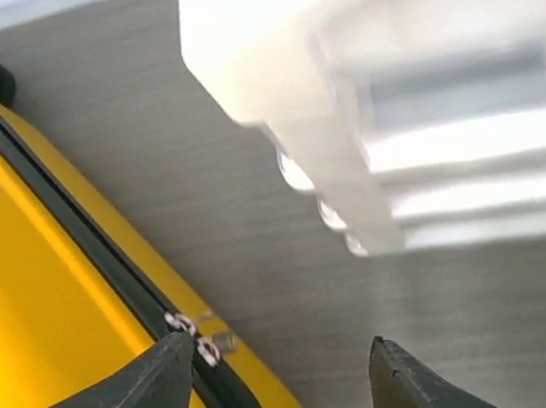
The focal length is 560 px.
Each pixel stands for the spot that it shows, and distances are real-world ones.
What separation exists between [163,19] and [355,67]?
1.066 feet

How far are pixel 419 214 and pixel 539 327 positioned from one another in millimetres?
110

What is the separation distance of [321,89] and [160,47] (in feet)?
1.017

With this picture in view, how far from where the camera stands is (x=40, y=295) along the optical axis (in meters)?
0.197

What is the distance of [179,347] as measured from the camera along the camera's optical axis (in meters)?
0.139

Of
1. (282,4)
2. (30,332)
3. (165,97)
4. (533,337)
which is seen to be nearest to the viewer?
(282,4)

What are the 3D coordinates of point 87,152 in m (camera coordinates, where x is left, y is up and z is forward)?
(0.142, 0.039, 0.432)

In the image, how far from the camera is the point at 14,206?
0.227 metres

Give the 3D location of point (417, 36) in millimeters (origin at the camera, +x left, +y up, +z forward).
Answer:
(-35, 40, 135)

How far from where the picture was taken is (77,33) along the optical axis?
0.463 m

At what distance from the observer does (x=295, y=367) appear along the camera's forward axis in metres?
0.339

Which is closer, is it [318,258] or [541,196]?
[541,196]

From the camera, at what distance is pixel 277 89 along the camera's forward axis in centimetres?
14.7

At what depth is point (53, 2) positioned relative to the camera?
481 mm

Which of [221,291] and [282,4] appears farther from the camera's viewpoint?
[221,291]

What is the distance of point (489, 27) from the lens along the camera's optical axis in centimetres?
13.2

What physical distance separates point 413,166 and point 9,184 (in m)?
0.165

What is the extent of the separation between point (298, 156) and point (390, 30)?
61mm

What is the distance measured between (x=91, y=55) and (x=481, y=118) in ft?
1.147

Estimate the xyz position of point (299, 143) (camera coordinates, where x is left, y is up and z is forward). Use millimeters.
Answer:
(-9, 19, 176)

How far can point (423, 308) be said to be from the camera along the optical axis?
1.060 ft

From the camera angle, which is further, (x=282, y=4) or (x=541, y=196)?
(x=541, y=196)

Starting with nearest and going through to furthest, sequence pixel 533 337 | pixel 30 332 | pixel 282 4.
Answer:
pixel 282 4
pixel 30 332
pixel 533 337
